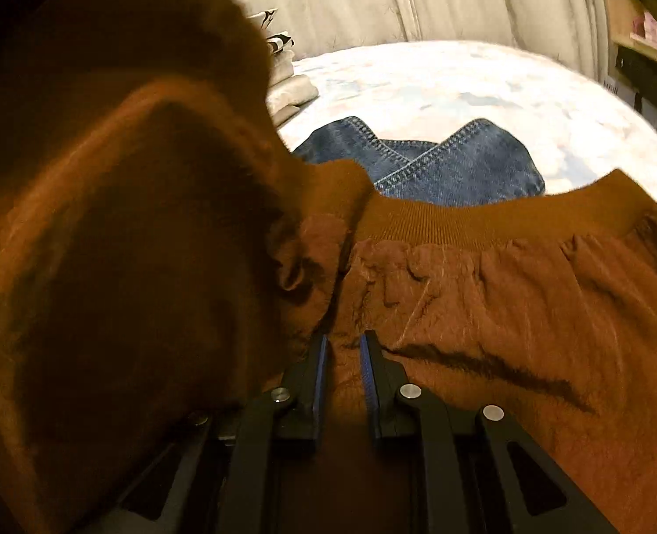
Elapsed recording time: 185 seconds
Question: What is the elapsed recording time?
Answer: 185 seconds

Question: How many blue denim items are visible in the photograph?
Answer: One blue denim item is visible.

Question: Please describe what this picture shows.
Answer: The picture shows a gripper with dark jaws in front of brown fabric with a ribbed band, with a folded piece of blue denim and a pale patterned surface behind it.

Question: the bed at pixel (462,81) further than 7 inches from cam
Answer: Yes.

Question: Quick one: depth of the spot at (394,313), in inches? Reply in plain English.
Answer: Close to 4.9 inches.

